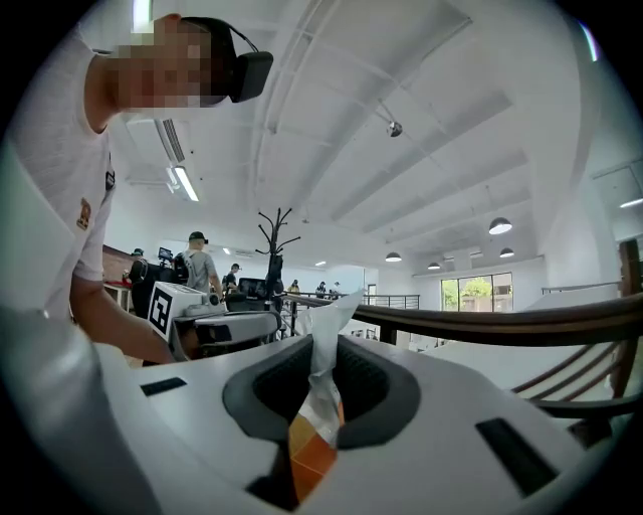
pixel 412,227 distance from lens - 5.891 metres
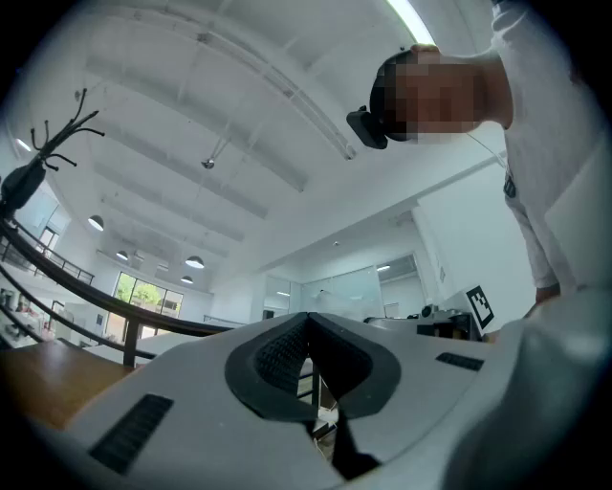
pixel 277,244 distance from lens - 3.354 metres
